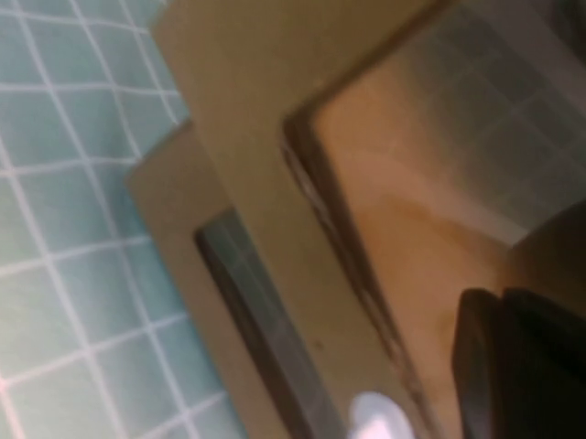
<question>Give me the depth of pixel (x=189, y=411). Use a full sentence.</question>
<answer>Pixel (x=189, y=411) is at a depth of 299 mm.</answer>
<question>Depth comparison between pixel (x=100, y=37) and pixel (x=51, y=401): which is farther? Use a full sentence.</question>
<answer>Of pixel (x=100, y=37) and pixel (x=51, y=401), the camera is farther from pixel (x=100, y=37).</answer>
<question>Report the depth value at pixel (x=128, y=112). Use a full sentence.</question>
<answer>Along the camera's viewing axis, pixel (x=128, y=112) is 359 mm out.</answer>
<question>What's the camera's distance to pixel (x=56, y=277)? Use a full sentence.</question>
<answer>Pixel (x=56, y=277) sits 277 mm from the camera.</answer>
